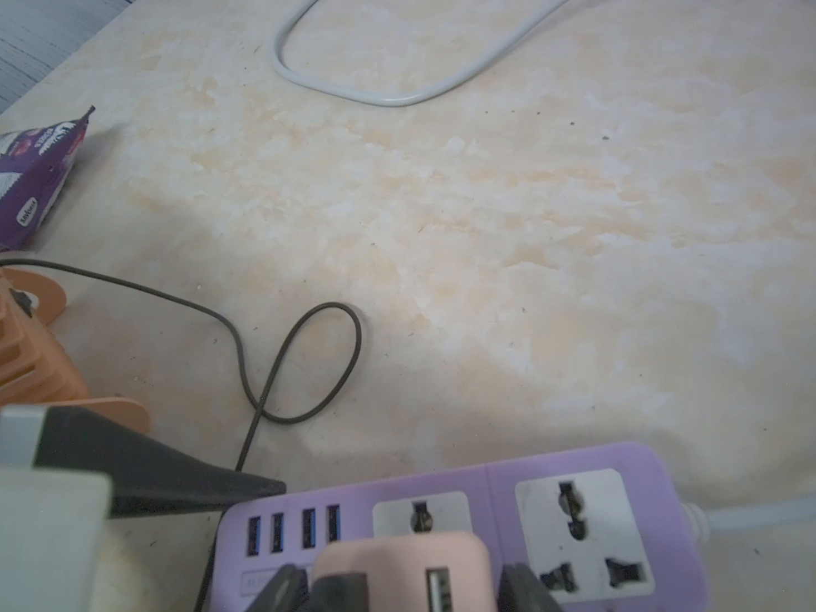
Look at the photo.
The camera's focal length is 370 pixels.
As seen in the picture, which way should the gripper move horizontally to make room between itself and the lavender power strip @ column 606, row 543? left
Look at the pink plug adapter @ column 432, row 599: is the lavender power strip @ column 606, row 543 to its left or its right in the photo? right
